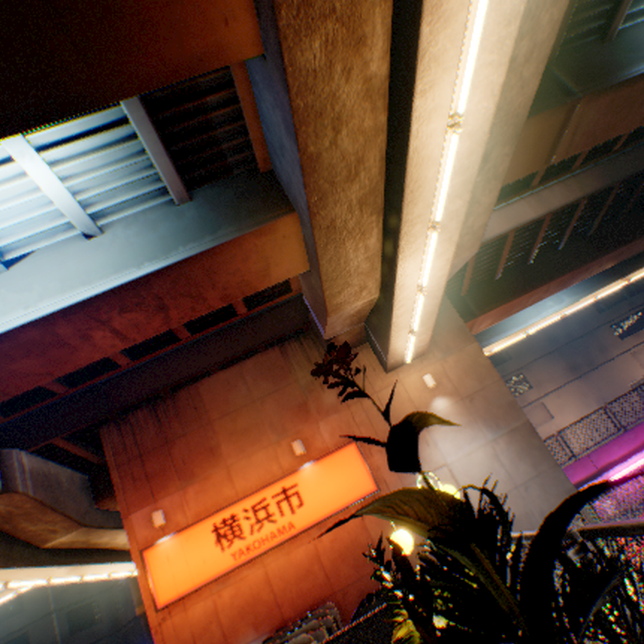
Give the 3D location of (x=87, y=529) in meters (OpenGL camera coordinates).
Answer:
(-8.04, -7.20, -17.58)

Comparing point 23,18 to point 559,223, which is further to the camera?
point 559,223

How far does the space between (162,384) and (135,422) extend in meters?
1.39

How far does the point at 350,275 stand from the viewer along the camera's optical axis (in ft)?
34.6

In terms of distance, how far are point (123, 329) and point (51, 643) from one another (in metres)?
36.7

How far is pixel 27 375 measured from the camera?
10.1 metres

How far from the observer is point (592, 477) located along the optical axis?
17.7 meters

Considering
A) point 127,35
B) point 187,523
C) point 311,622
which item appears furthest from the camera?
point 187,523

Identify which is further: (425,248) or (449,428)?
(449,428)

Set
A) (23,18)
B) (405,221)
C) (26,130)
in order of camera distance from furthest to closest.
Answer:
(405,221)
(26,130)
(23,18)

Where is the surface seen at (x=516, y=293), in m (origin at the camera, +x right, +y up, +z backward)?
(8.65, 1.27, -20.42)

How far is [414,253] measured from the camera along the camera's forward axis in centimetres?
958

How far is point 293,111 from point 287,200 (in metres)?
3.26

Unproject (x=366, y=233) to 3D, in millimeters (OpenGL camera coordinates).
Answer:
(927, 1756, -9404)

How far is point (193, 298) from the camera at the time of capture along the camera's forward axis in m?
10.3

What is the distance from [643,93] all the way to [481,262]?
9246 mm

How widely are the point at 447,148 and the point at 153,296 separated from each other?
6.16 meters

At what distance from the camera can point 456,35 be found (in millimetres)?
5478

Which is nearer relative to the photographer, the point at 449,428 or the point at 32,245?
the point at 32,245

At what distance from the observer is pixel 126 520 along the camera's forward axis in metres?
14.6

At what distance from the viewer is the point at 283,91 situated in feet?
20.4

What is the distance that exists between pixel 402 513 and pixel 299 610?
43.1ft

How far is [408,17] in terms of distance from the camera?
532 centimetres
